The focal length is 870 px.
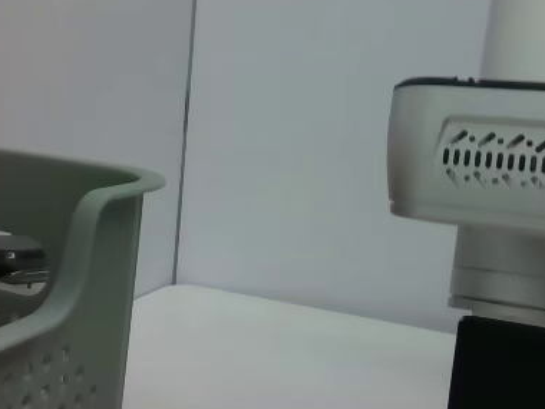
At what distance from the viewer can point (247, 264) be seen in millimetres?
890

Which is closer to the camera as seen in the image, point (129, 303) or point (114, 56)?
point (129, 303)

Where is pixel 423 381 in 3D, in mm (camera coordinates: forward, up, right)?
(688, -138, 118)

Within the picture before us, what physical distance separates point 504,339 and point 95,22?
1.603ft

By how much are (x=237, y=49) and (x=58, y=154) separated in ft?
0.798

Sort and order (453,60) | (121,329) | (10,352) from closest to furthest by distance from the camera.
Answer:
(10,352) → (121,329) → (453,60)

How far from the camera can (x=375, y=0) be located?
81.3 centimetres

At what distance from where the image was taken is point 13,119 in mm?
635

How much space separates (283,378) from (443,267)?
0.795 feet

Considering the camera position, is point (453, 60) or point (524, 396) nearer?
point (524, 396)

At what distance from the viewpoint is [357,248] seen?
0.856m

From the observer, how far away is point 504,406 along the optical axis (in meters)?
0.330

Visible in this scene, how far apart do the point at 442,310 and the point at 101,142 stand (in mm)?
359

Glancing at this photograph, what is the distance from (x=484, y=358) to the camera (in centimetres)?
33.1

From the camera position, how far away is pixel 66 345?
0.289 meters

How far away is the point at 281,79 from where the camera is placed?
0.850m

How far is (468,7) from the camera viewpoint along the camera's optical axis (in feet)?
2.598

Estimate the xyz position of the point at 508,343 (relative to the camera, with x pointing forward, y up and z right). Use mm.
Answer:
(327, -52, 88)

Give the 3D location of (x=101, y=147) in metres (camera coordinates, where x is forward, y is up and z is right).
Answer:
(0.746, 0.049, -0.146)

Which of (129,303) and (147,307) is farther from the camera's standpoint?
(147,307)

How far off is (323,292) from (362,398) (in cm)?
24.0

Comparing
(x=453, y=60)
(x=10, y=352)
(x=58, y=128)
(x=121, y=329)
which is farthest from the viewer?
(x=453, y=60)

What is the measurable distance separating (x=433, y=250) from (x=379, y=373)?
0.182 metres
